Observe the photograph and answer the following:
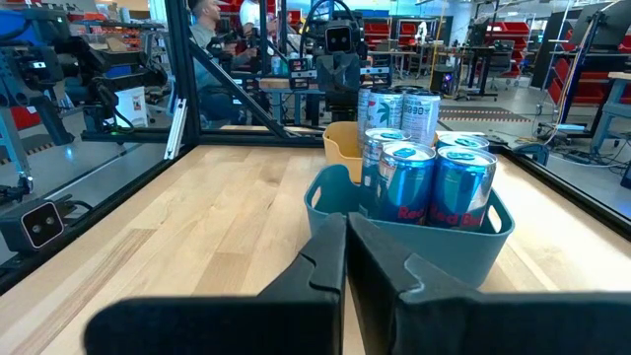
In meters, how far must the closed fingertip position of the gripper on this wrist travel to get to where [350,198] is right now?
0.324

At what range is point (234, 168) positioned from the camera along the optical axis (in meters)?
0.642

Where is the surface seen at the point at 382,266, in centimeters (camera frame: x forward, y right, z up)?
(7.1, 1.5, -2.0)

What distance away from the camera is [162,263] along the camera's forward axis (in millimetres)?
364

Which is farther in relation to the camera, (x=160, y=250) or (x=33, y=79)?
(x=33, y=79)

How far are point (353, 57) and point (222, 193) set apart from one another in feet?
1.021

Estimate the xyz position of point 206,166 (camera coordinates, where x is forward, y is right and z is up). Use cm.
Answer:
(64.7, -22.2, 2.1)

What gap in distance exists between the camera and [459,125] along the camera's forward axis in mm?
4255

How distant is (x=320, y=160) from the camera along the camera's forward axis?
68.8cm

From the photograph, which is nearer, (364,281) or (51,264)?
(364,281)

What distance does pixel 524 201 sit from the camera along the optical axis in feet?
1.696

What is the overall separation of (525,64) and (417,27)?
166.1 centimetres

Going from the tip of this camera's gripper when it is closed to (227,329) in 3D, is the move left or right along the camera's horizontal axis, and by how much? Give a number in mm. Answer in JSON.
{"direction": "left", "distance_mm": 21}

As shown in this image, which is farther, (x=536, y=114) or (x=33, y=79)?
(x=536, y=114)

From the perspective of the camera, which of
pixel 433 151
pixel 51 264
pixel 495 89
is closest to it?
pixel 433 151

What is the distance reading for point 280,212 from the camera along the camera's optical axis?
18.78 inches

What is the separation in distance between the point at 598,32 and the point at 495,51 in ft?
4.114

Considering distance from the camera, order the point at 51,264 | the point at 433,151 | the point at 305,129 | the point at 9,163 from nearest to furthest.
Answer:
the point at 433,151, the point at 51,264, the point at 305,129, the point at 9,163

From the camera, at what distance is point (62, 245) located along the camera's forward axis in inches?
15.21

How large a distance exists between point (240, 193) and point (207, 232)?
0.118 metres

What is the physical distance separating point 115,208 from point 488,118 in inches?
200.13

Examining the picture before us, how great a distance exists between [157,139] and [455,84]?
495.5 centimetres

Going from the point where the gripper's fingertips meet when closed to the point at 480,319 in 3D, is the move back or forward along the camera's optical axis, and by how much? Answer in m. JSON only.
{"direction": "back", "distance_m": 0.072}

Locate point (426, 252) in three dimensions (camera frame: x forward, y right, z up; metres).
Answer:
(0.290, 0.100, -0.070)

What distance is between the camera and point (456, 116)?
4666 millimetres

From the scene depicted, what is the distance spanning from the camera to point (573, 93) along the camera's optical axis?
353.4cm

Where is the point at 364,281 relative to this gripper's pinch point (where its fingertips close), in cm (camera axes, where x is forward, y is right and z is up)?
(-2.4, 0.2, -0.9)
